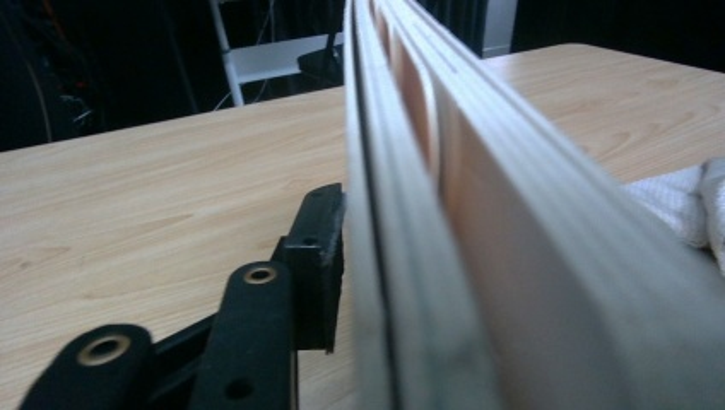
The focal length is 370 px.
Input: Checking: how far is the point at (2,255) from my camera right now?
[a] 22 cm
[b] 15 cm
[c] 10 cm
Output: a
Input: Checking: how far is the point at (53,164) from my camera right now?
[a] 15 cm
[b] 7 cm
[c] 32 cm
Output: c
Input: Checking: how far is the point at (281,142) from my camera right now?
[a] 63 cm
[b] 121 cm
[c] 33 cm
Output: c
